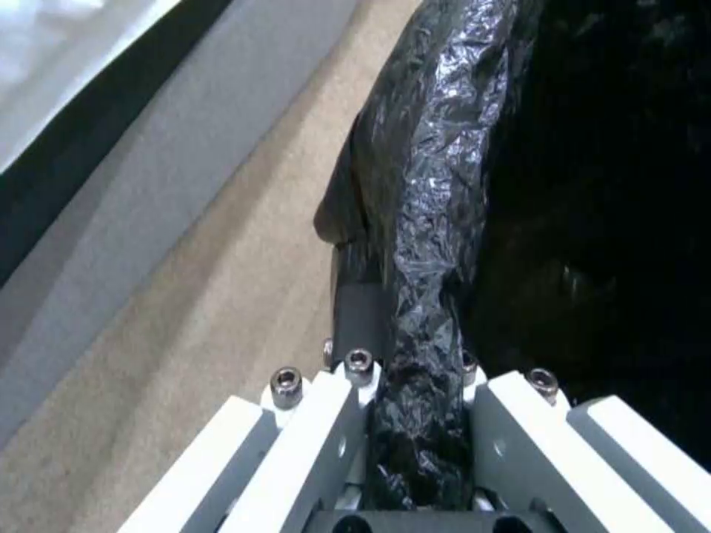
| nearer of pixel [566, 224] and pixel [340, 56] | Pixel [566, 224] |
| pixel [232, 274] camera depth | 0.509 metres |
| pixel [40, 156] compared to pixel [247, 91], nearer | Pixel [40, 156] |
